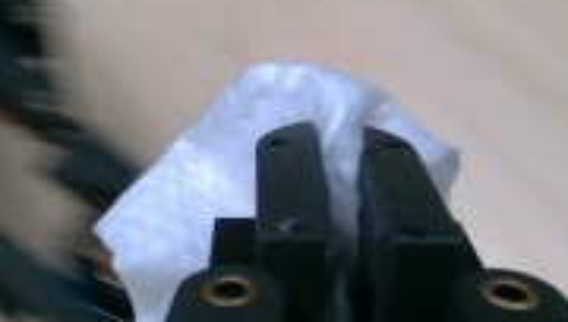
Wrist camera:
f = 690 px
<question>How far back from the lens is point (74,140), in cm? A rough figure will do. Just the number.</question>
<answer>16</answer>
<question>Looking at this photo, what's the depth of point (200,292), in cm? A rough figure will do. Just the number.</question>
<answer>7</answer>
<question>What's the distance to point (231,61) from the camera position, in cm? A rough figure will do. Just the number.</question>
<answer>27</answer>
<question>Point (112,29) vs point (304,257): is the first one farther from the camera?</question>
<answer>yes</answer>
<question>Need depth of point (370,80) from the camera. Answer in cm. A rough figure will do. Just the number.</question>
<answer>26</answer>
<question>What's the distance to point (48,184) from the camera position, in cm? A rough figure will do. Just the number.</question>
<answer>23</answer>
